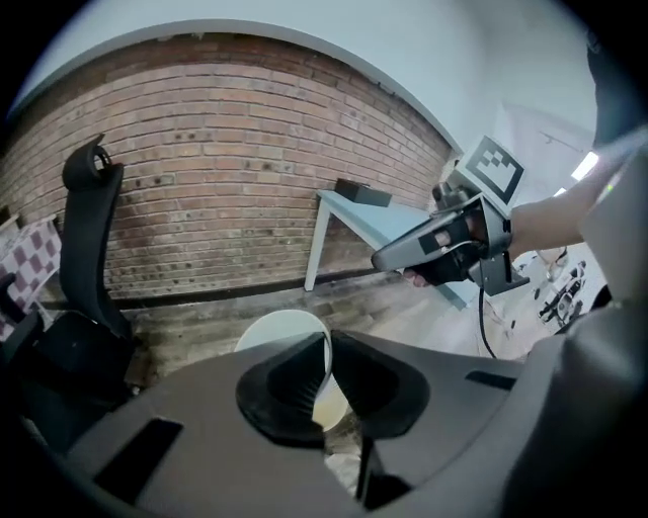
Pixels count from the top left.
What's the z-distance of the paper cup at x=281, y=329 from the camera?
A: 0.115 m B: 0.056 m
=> A
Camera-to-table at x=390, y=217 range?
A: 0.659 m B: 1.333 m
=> A
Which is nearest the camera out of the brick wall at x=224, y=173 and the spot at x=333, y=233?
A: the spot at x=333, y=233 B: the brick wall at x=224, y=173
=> B
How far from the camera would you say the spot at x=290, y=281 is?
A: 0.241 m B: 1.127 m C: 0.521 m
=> B
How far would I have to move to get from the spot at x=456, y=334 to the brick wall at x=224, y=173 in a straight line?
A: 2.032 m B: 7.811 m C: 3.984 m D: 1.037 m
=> A
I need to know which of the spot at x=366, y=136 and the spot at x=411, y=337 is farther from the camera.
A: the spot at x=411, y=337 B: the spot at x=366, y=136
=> A
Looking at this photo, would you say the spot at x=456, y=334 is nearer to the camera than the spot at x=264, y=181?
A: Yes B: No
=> B
